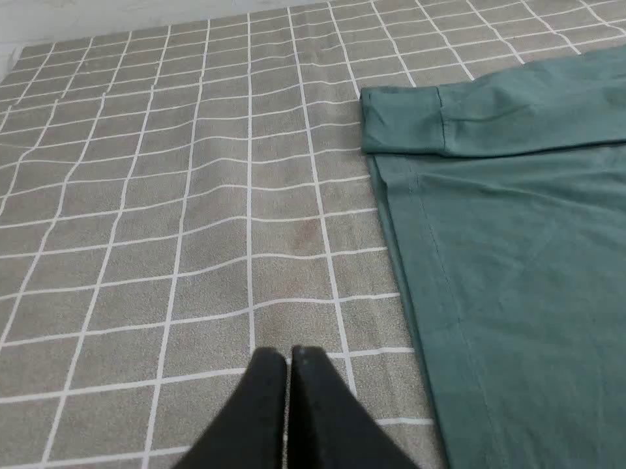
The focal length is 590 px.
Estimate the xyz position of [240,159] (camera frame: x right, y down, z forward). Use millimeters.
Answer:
(-55, -57, 444)

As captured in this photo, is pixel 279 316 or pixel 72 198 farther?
pixel 72 198

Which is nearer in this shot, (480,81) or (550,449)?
(550,449)

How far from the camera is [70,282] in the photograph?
0.352 metres

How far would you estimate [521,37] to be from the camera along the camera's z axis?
1.849 ft

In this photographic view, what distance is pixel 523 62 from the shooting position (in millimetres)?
519

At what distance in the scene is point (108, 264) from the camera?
14.31 inches

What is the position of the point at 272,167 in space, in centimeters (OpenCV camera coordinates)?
(-3.0, -5.0, 43.1)

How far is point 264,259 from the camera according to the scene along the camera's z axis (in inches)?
13.76

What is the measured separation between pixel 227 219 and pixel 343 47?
28.5cm

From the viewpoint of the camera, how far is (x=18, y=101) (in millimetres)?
579

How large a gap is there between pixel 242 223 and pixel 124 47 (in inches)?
15.68

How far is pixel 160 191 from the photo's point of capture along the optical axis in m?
0.423

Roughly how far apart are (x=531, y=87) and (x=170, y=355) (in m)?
0.333

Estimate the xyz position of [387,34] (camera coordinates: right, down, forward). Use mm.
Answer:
(75, -203, 607)

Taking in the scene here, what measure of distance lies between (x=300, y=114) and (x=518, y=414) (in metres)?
0.309

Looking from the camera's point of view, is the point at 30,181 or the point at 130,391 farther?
the point at 30,181

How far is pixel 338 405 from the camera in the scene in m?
0.090

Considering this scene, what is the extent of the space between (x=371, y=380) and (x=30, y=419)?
0.164 m

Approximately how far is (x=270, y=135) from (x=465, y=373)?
263 mm

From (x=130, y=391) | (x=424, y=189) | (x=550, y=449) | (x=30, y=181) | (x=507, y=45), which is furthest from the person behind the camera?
(x=507, y=45)

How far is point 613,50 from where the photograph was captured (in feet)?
1.656

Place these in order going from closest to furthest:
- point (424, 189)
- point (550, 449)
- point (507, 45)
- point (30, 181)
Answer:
point (550, 449) → point (424, 189) → point (30, 181) → point (507, 45)
